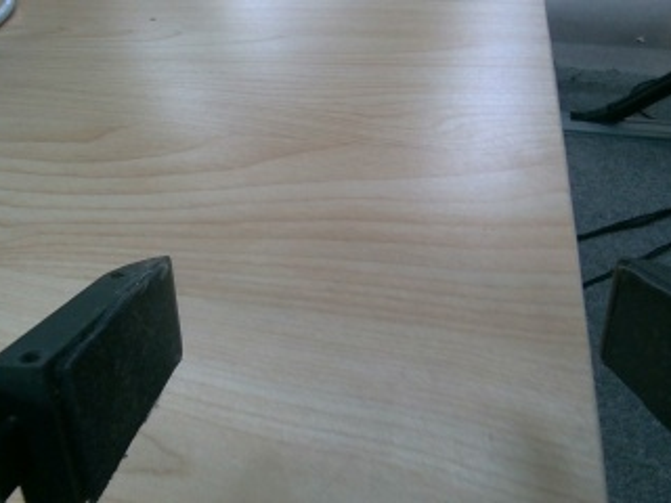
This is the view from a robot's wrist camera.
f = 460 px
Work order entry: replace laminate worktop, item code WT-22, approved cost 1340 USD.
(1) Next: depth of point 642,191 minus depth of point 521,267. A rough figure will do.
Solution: 87 centimetres
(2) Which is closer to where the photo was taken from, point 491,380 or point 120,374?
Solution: Point 120,374
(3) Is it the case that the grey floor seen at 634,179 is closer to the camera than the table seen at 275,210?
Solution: No
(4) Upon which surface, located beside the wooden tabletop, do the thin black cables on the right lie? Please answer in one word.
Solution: Floor
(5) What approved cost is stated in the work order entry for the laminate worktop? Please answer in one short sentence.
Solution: The approved cost is 1340 USD.
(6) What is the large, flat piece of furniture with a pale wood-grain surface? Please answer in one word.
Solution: Table
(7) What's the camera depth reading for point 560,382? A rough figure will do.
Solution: 12 centimetres
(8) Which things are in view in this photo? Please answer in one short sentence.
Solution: The photo shows a light wooden tabletop, two dark gripper fingers, a grey floor and some black cables.
